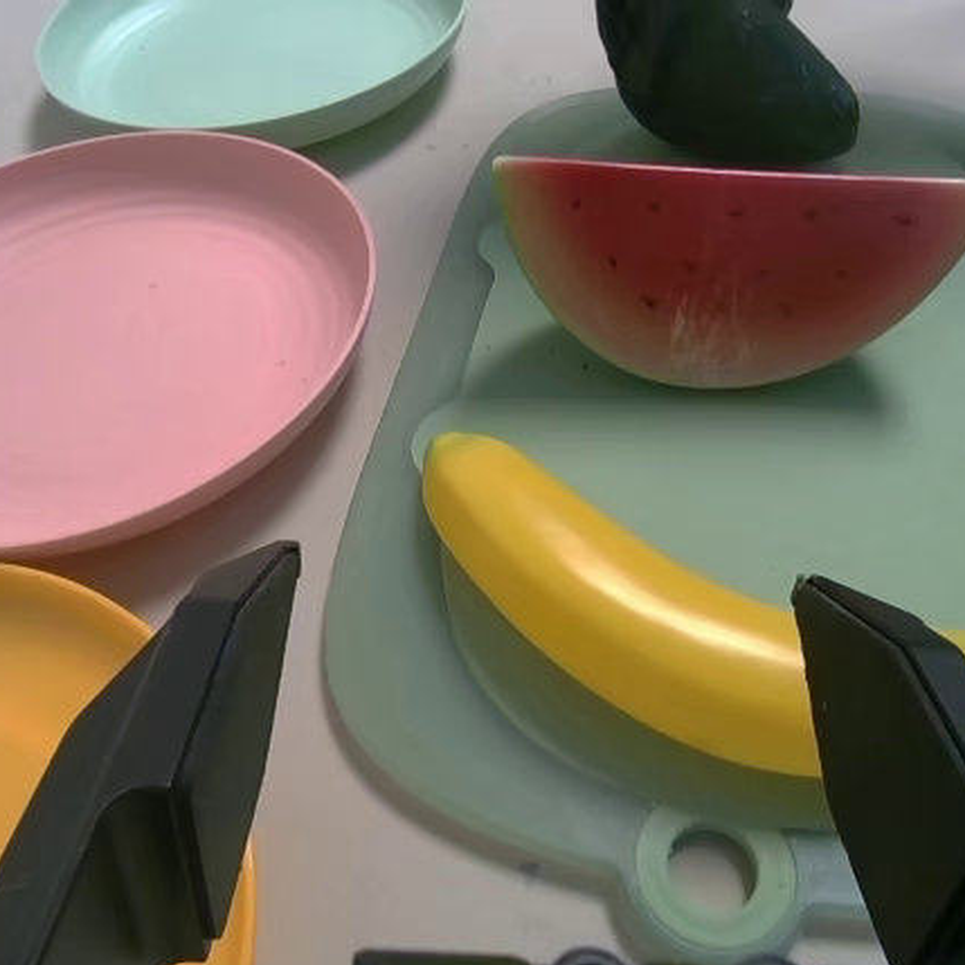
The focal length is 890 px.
Prompt: If y increases upward from the bottom of the image, is the y of the watermelon wedge minus the y of the curved yellow banana negative or positive?
Response: positive

Prompt: If you kept only the pixel columns with index below width / 2, would the dark green avocado still be visible?
Response: no

Prompt: Which side, right or left, should the arm veer to deliberately nudge the curved yellow banana?
Response: right

Prompt: Viewing this photo on a small screen that starts at the top and scrolls down, which of the watermelon wedge or the curved yellow banana comes into view last?
Response: the curved yellow banana

